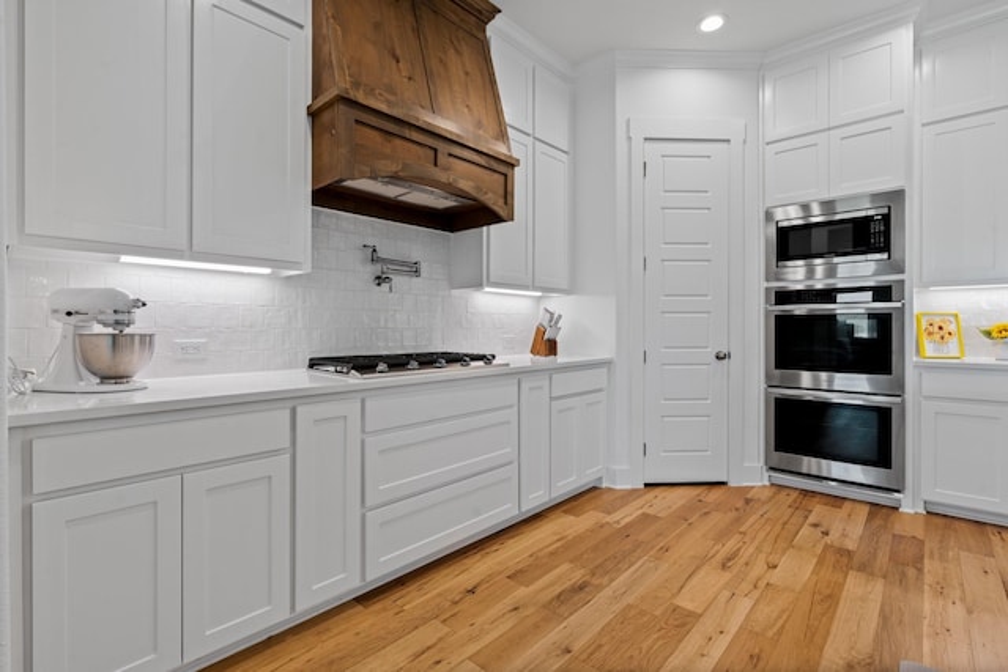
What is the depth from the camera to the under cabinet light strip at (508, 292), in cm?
335.6
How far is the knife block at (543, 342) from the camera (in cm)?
335.4
